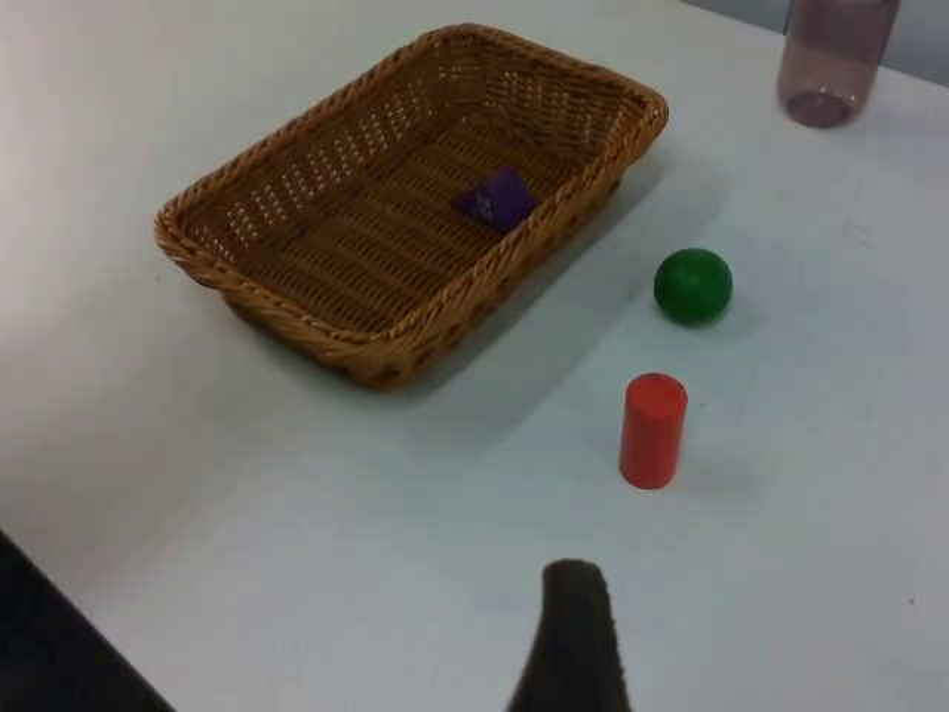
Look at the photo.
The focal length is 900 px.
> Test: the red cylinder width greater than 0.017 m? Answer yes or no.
Yes.
